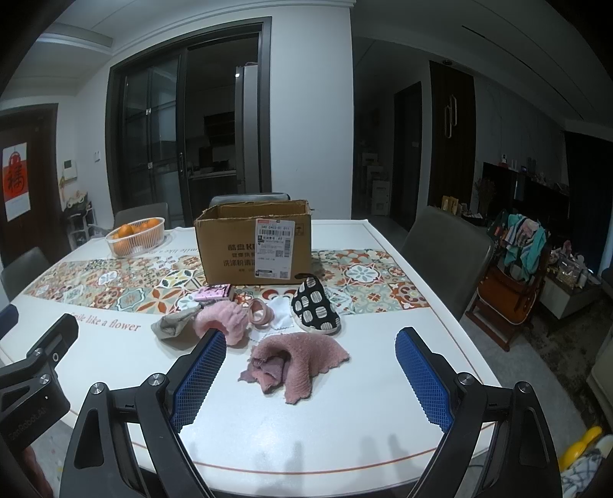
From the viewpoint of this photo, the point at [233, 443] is 0.6 feet away.
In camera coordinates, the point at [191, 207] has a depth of 5.8 feet.
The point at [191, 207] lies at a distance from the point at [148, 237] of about 4.0 feet.
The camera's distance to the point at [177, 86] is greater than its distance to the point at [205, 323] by 3.1 feet.
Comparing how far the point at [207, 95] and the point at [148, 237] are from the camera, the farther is the point at [207, 95].
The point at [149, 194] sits 5.5 feet from the camera.
